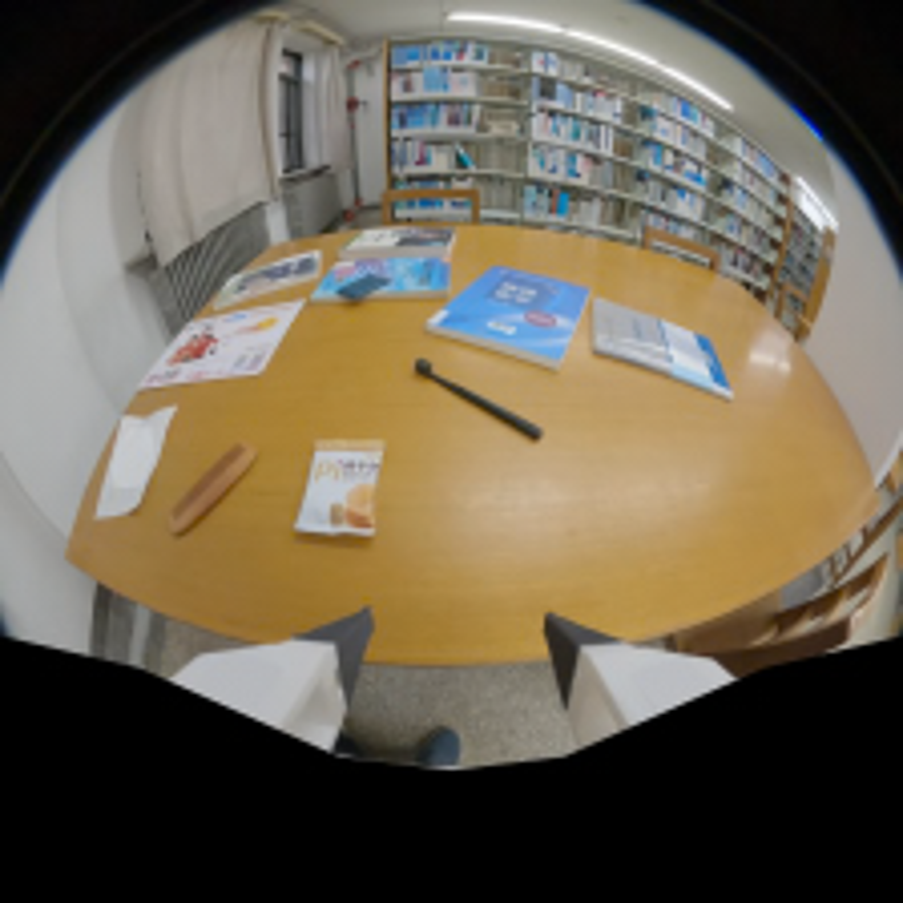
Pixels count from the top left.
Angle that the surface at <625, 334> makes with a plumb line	90°
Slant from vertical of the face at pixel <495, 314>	90°
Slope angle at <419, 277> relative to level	1°
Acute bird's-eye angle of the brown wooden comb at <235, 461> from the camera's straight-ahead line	34°
